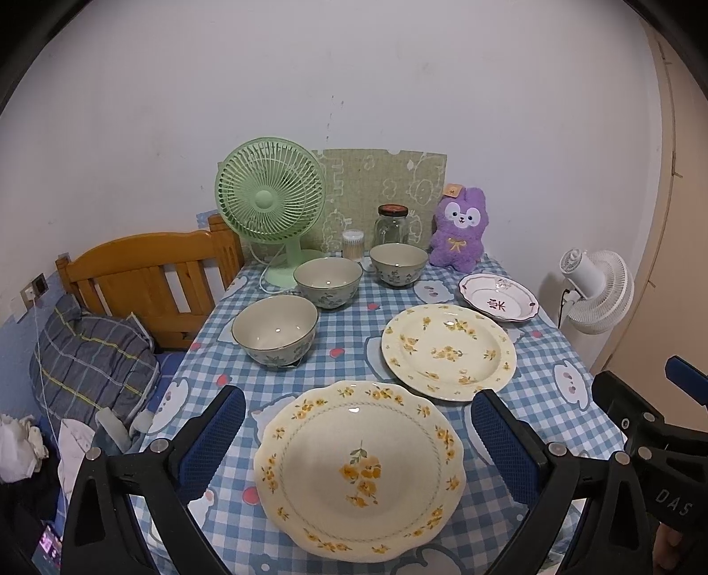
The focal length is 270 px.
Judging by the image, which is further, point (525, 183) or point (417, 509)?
point (525, 183)

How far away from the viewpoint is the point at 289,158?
1.393 ft

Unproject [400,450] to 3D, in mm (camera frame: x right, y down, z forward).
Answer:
(52, 178, 259)

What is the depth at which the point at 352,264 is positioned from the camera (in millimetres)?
529

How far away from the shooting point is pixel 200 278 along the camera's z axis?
2.423 ft

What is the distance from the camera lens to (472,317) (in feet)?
1.412

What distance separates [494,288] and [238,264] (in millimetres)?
657

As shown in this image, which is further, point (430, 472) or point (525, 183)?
point (525, 183)

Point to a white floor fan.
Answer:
(594,288)

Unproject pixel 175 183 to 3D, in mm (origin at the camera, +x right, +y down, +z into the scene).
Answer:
(-502, -305, 616)

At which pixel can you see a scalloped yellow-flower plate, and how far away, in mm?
(358, 470), 241 mm

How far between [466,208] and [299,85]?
0.509 meters

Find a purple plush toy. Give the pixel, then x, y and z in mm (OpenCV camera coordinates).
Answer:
[458, 232], at (250, -134, 615)

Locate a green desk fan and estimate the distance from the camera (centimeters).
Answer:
(270, 199), 45.0 centimeters

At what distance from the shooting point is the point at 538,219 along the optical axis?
696 mm

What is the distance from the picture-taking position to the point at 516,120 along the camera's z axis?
551 millimetres

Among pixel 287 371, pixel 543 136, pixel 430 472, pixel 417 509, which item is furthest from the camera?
pixel 543 136

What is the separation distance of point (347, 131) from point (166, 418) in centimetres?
68.3

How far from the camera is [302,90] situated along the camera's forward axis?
1.733 feet

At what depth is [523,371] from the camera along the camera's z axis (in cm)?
35.5

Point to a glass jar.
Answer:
[392, 223]

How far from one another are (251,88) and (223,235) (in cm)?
39.8

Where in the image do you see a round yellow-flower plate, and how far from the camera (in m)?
(447, 350), 0.400 m
